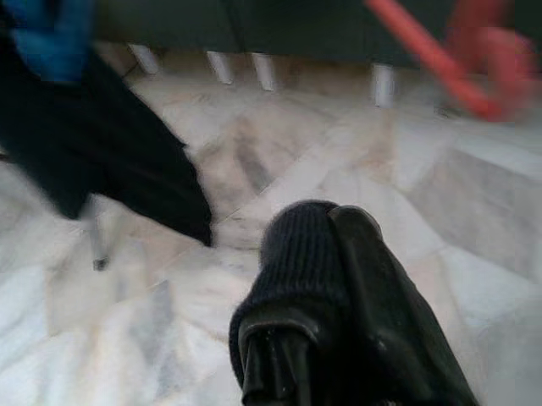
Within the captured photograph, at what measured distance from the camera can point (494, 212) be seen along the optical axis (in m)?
0.787

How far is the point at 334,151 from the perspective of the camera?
0.977 m

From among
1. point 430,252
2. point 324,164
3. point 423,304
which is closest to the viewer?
point 423,304

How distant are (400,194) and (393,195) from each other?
19 millimetres

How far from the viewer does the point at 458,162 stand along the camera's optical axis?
0.869 metres

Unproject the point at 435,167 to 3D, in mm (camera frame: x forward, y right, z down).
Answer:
(875, 417, -80)

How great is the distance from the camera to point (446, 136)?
91.9cm

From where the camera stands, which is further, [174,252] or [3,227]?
[3,227]

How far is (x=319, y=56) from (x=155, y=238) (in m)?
0.656

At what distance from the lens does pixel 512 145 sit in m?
0.864

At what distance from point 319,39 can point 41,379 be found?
3.452 ft

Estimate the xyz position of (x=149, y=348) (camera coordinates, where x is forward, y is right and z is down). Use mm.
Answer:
(781, -282, 343)

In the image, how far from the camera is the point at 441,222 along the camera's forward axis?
0.798m

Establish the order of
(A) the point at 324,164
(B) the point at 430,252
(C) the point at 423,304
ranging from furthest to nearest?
(A) the point at 324,164 > (B) the point at 430,252 > (C) the point at 423,304

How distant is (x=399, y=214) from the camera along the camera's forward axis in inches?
32.63

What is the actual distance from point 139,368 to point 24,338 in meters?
0.352

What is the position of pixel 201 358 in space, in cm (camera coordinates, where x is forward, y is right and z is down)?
(74.3, -15.3, 34.6)

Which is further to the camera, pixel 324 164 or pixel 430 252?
pixel 324 164

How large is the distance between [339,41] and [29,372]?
3.583 feet

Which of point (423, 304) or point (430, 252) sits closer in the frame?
point (423, 304)

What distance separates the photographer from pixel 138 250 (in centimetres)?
94.1

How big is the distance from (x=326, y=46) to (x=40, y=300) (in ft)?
3.311

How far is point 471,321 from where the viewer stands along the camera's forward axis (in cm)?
66.7
